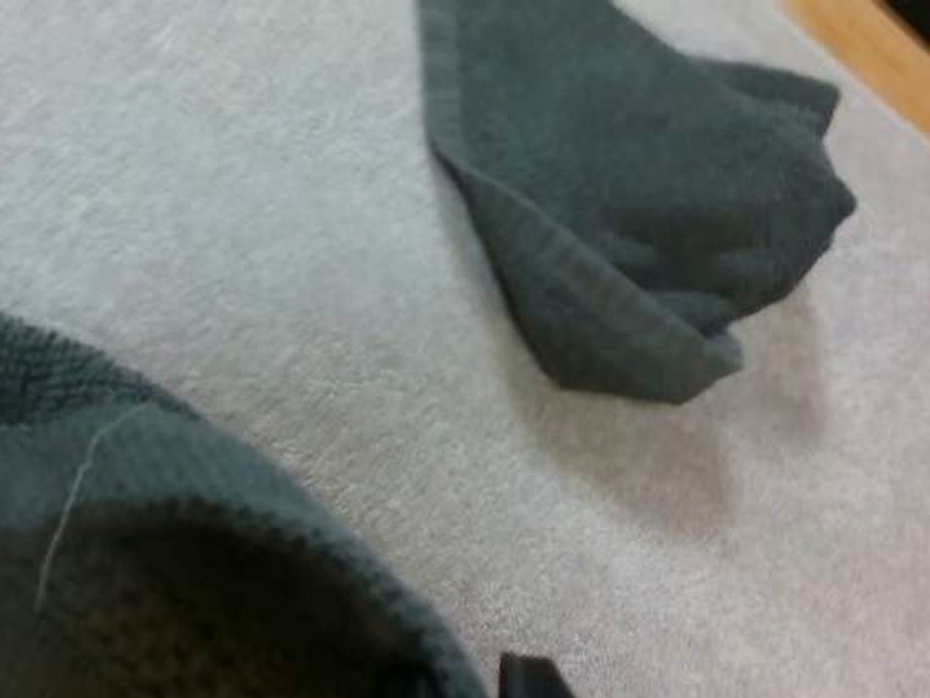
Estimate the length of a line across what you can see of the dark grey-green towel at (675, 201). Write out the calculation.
Real span ≈ 14.2 cm
Edges: (467, 201), (853, 201)
Span in the image = 853 - 467 = 386 px
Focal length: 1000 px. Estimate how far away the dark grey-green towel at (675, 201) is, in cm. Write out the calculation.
Depth = focal length * real span / span in the image = 1000 * 14.2 / 386 = 36.8 cm
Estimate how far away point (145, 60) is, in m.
0.326
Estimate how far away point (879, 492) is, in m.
0.414
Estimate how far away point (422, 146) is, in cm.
36.1
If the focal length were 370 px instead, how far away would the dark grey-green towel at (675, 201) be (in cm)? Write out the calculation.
Depth = focal length * real span / span in the image = 370 * 14.2 / 386 = 13.6 cm
